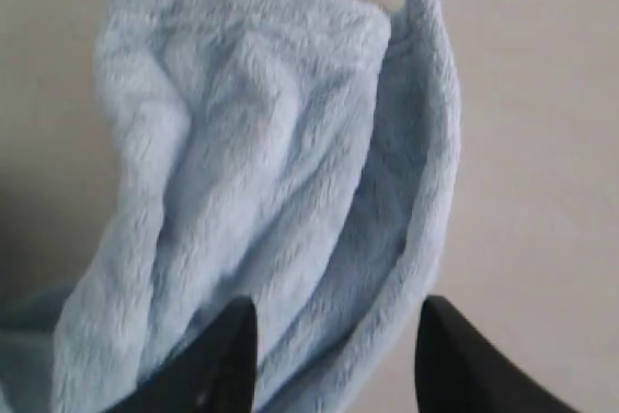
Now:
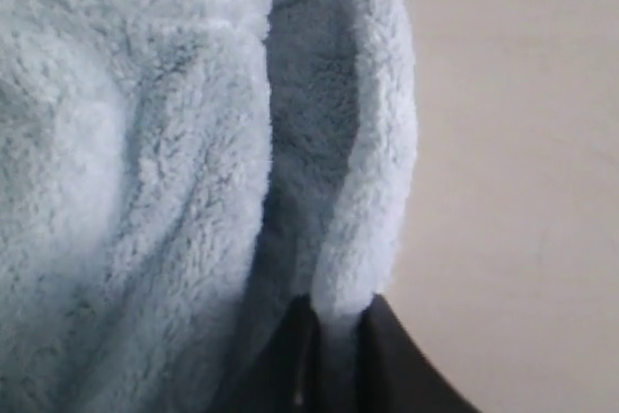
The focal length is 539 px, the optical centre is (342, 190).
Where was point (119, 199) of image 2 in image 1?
[290, 155]
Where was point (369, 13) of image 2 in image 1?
[440, 75]
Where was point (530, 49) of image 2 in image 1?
[523, 104]
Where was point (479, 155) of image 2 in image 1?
[487, 160]
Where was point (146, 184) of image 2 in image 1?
[304, 148]
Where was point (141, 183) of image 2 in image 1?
[301, 147]
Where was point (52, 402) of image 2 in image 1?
[242, 259]
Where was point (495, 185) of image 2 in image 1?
[495, 178]
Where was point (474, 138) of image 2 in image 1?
[485, 150]
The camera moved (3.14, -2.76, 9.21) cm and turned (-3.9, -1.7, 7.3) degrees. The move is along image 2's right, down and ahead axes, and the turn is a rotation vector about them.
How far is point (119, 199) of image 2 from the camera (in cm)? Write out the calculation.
Match in image 1: (290, 155)
Lens distortion: small
Without the rotation = (290, 155) rotated by (3.9, 1.7, -7.3) degrees = (299, 124)
Parallax in x = 299 - 119 = 180 px
Pixels from centre = 299 - 342 = -43 px
Depth = (focal length × move right - pixels from centre × move ahead) / parallax = (539 × 3.14 - (-43) × 9.21) / 180 = (1692.46 - (-396.03)) / 180 = 2088.49 / 180 = 11.6 cm
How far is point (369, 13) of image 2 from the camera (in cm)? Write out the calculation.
Match in image 1: (440, 75)
Lens distortion: small
Without the rotation = (440, 75) rotated by (3.9, 1.7, -7.3) degrees = (440, 22)
Parallax in x = 440 - 369 = 71 px
Pixels from centre = 440 - 342 = 98 px
Depth = (focal length × move right - pixels from centre × move ahead) / parallax = (539 × 3.14 - 98 × 9.21) / 71 = (1692.46 - 902.58) / 71 = 789.88 / 71 = 11.1 cm
